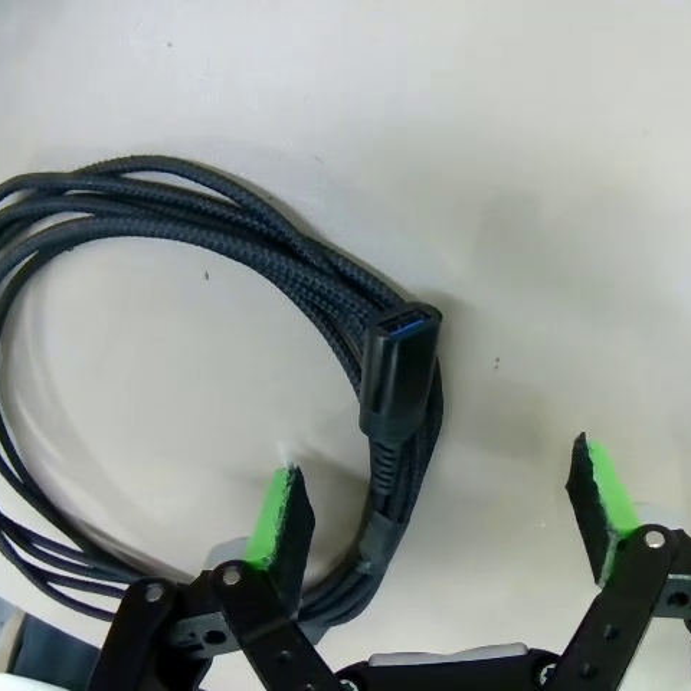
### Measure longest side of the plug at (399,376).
3.7 cm.

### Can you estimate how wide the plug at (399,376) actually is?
1.7 cm.

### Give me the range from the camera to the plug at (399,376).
11.9 cm.

